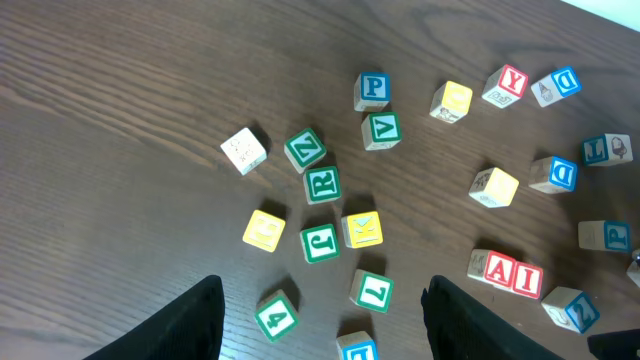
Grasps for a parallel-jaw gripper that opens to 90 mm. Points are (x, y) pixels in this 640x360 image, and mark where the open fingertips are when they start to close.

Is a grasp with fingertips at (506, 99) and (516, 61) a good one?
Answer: No

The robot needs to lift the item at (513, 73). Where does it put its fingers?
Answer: [[472, 76], [525, 104]]

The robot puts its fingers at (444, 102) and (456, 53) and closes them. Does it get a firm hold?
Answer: No

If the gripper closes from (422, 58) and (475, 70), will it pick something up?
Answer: No

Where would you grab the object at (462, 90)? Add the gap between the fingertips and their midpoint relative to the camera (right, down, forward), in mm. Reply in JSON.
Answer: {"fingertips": [[442, 140], [448, 75]], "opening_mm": 78, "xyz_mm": [136, -81, 357]}

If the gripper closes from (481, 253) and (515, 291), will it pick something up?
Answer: No

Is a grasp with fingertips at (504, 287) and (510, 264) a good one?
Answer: No

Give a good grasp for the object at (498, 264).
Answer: [[492, 297], [503, 248]]

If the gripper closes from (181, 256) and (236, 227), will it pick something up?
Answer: No

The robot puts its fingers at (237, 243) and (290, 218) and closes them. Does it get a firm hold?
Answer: Yes

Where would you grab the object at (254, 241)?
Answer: [[240, 220], [290, 241]]

